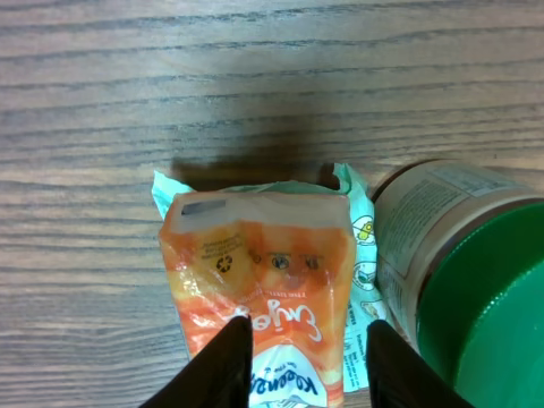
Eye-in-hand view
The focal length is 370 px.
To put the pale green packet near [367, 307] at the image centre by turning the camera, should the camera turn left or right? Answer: right
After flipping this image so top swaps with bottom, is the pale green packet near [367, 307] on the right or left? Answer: right
